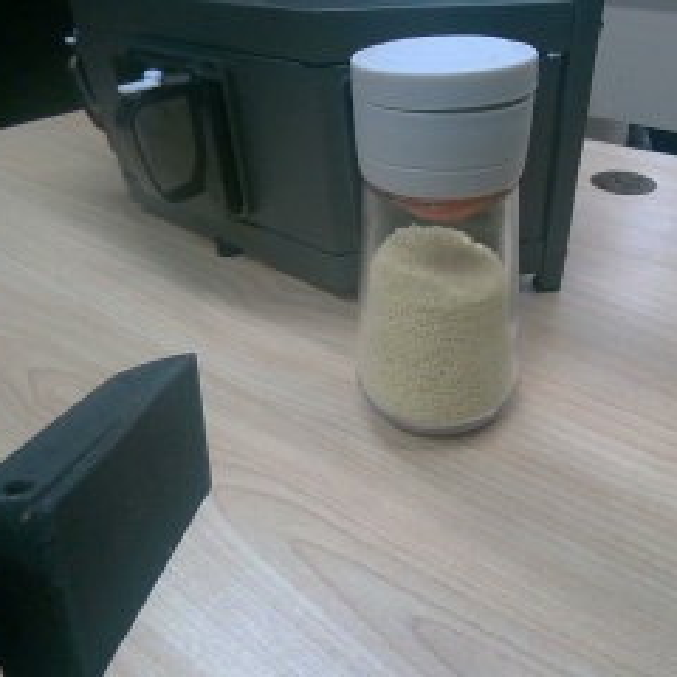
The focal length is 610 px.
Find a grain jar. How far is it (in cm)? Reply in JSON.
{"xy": [441, 235], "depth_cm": 21.4}
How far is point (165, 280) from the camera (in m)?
0.376
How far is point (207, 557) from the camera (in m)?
0.214
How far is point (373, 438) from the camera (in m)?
0.262
